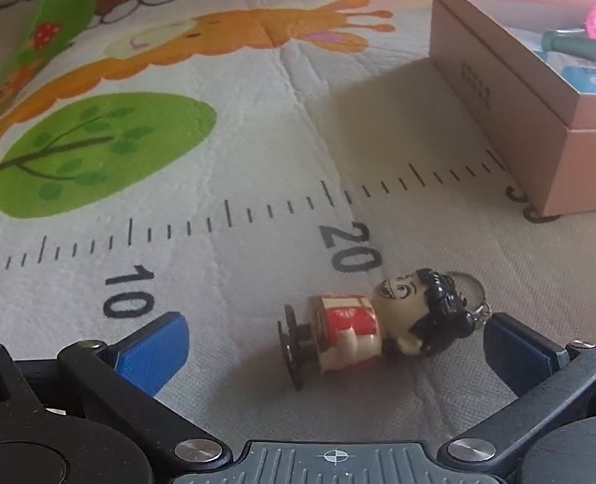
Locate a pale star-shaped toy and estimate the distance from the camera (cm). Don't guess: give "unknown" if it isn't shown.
unknown

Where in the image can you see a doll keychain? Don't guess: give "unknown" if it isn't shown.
(383, 321)

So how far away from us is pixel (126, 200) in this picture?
Approximately 23.9 cm

